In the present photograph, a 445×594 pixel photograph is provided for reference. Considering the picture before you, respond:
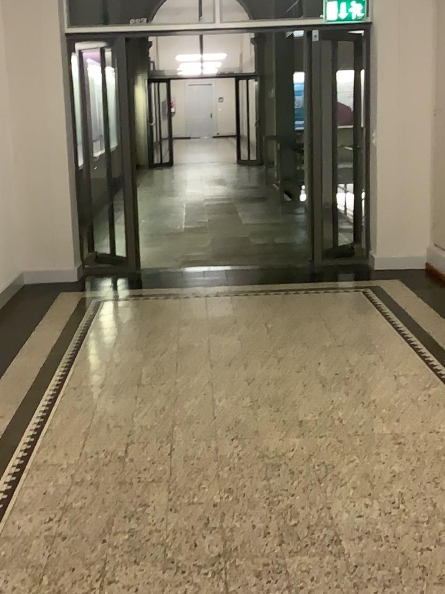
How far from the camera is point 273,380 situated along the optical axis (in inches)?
182

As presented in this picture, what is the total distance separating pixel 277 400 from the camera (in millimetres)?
4335

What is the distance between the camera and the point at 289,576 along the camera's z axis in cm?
278

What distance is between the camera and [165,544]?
299cm

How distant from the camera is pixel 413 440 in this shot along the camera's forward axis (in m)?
3.81

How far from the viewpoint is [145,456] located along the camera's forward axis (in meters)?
3.71

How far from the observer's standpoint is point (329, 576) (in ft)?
9.12

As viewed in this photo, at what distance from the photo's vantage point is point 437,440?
150 inches
